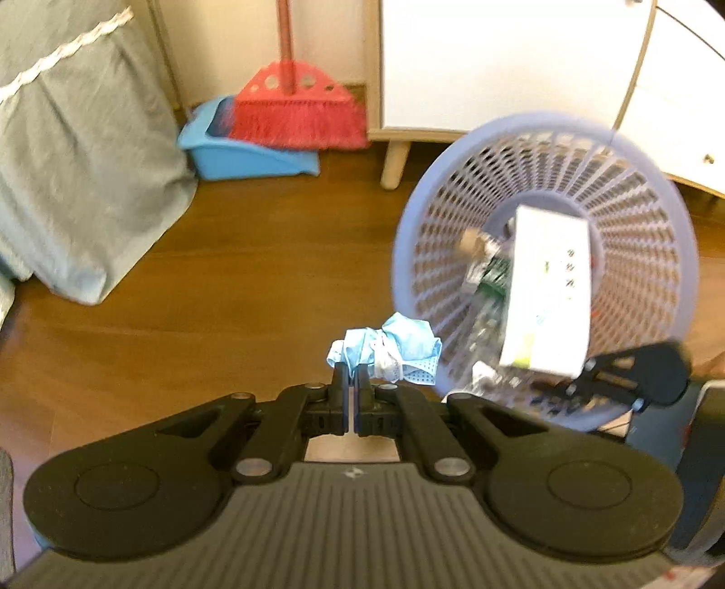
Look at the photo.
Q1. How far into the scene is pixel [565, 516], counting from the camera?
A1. That's 4.4 centimeters.

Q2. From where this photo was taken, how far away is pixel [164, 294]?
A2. Around 42.4 centimeters.

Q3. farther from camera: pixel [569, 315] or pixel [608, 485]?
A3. Pixel [569, 315] is further.

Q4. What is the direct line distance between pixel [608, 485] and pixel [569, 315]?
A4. Estimated: 20.2 centimeters.

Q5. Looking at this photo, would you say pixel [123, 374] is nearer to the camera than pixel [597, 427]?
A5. no

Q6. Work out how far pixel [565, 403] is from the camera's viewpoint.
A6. 22.2 centimeters.

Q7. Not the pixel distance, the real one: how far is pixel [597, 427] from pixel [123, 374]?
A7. About 51.2 centimeters.

